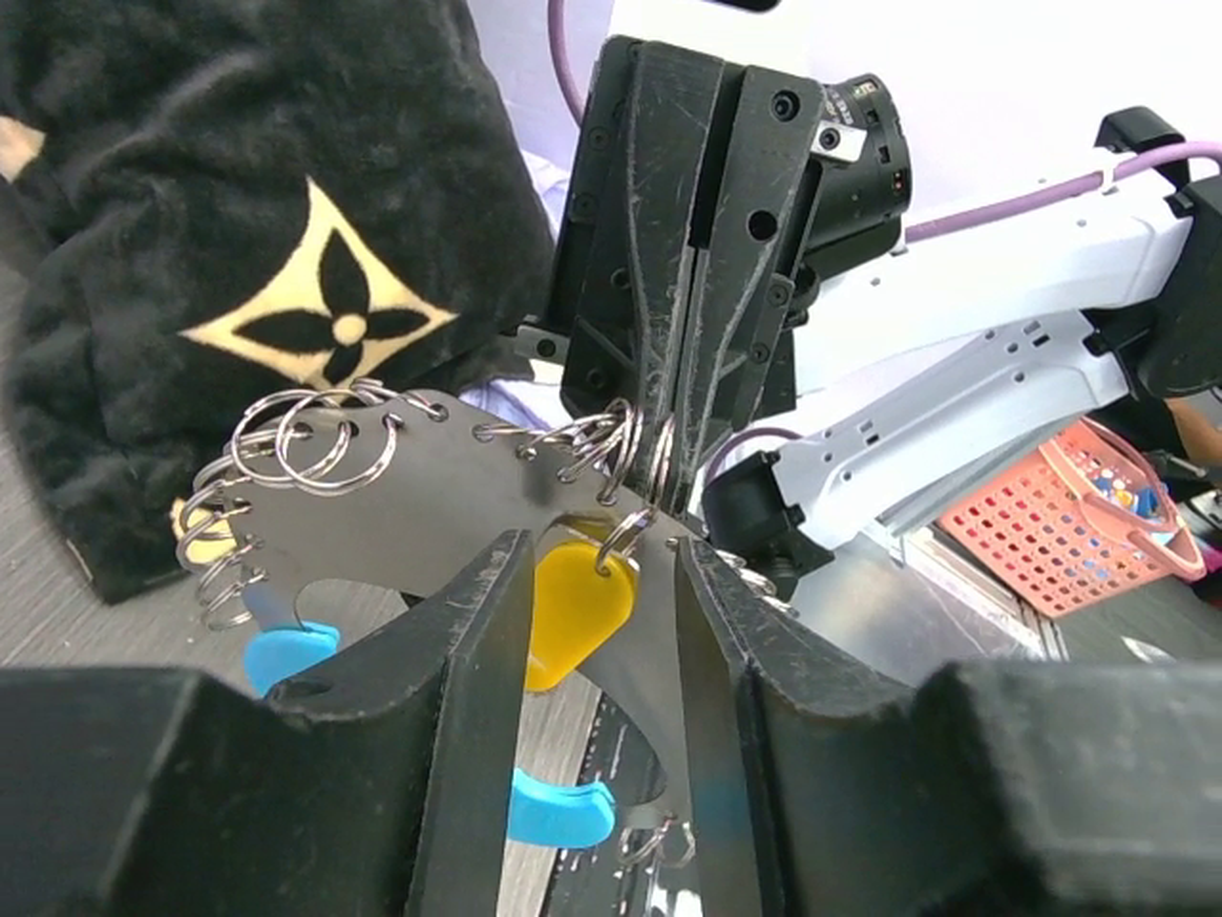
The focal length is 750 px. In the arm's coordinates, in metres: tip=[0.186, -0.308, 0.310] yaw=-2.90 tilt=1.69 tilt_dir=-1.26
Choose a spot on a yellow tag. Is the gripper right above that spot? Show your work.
Yellow tag: at (583, 602)
Spot straight below the gripper: (593, 553)
Gap right in the picture ≈ 0.002 m
Gap up in the picture ≈ -0.007 m
Picture right, in the arm's axes = (cos(yaw), sin(yaw)) = (cos(-2.90), sin(-2.90)) = (-0.971, -0.239)
Picture up, in the arm's axes = (-sin(yaw), cos(yaw)) = (0.239, -0.971)
Move = gap right · picture right + gap up · picture up = 0.002 · (-0.971, -0.239) + (-0.007) · (0.239, -0.971) = (-0.004, 0.006) m
Goal = tip + move = (0.186, -0.308) + (-0.004, 0.006) = (0.182, -0.302) m
Length of the move = √((-0.004)² + 0.006²) = 0.007 m
Lined up (within 0.02 m)? 0.007 < 0.02, so yes
